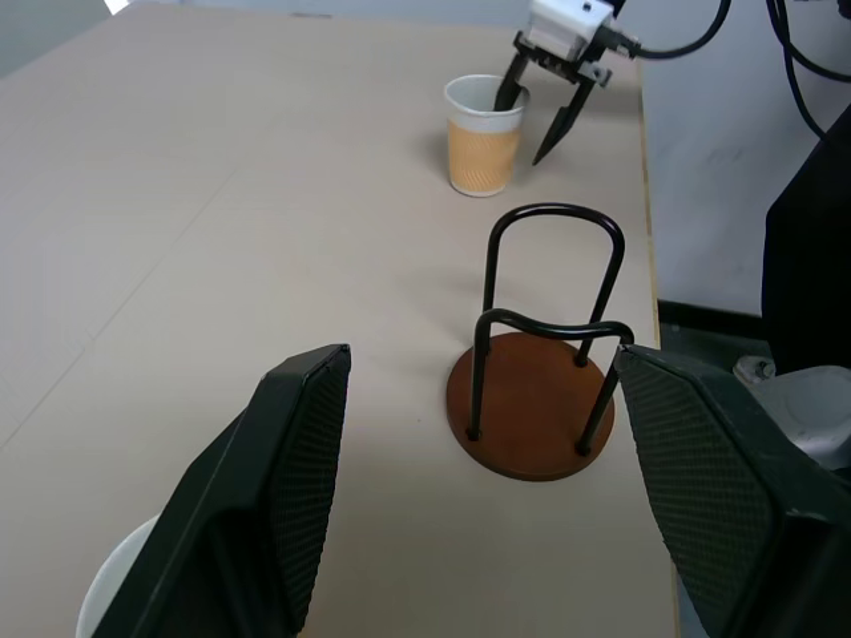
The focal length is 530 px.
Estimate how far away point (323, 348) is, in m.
0.097
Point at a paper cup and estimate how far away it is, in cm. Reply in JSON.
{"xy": [483, 133], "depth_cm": 42.7}
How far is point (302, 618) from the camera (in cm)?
7.5
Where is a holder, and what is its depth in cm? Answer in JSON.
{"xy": [539, 424], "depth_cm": 31.5}
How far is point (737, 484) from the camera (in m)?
0.065
